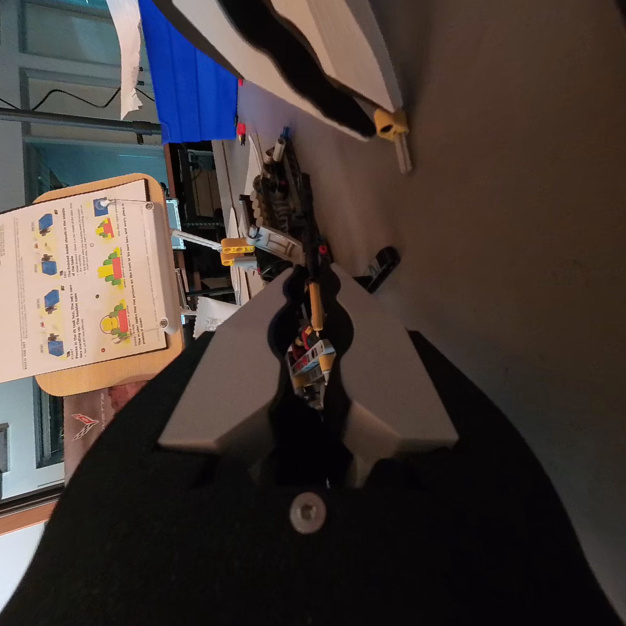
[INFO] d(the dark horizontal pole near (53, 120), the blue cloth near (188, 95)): 49.3 cm
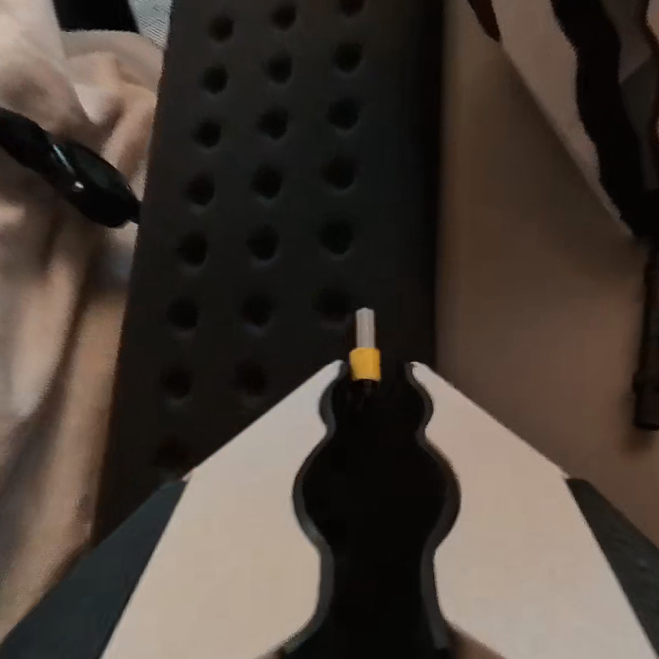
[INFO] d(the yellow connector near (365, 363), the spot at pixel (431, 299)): 4.2 cm
